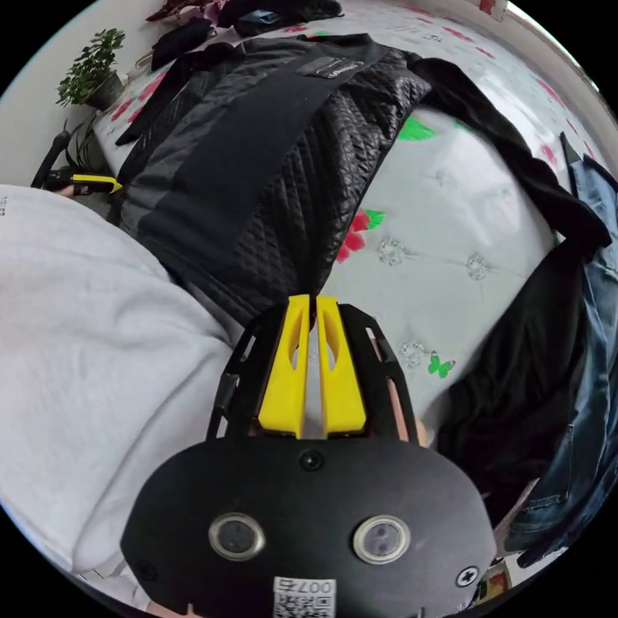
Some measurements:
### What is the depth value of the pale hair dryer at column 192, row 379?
No pale hair dryer in view.

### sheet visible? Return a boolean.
True

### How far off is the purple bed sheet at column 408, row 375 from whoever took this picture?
No purple bed sheet visible.

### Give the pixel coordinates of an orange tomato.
Orange tomato not found.

